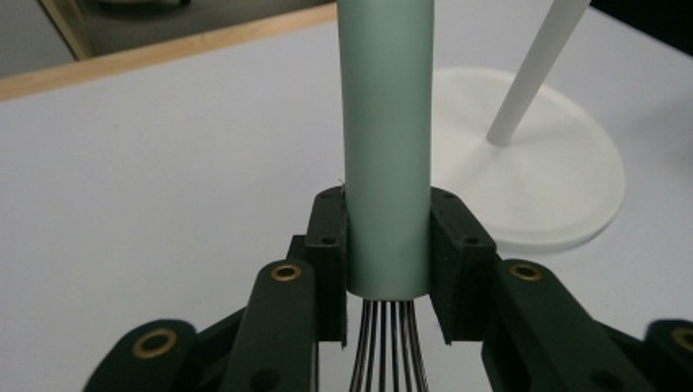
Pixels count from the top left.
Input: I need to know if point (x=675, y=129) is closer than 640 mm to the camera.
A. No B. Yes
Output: B
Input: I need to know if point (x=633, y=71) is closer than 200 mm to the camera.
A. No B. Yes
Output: A
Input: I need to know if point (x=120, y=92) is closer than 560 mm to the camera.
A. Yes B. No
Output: A
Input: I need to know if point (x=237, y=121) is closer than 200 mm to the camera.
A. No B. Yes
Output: A
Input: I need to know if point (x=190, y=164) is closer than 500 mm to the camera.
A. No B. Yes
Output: B
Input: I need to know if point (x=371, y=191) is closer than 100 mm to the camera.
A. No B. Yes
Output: B
